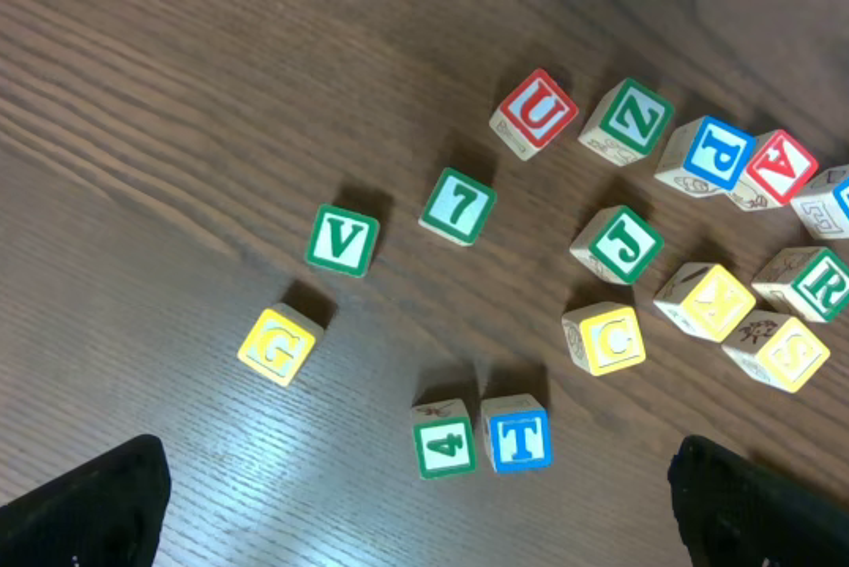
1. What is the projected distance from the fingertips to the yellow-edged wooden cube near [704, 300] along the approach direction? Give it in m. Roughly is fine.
About 0.16 m.
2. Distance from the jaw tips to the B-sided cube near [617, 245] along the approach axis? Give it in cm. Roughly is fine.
About 17 cm.
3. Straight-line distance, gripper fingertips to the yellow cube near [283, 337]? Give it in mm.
About 174 mm.
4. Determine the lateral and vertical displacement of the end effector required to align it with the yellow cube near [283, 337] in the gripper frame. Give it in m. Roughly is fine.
0.07 m left, 0.06 m down.
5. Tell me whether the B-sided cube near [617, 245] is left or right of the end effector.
Right.
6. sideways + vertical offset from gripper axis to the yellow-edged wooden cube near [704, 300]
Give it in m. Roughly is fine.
0.15 m right, 0.05 m down.
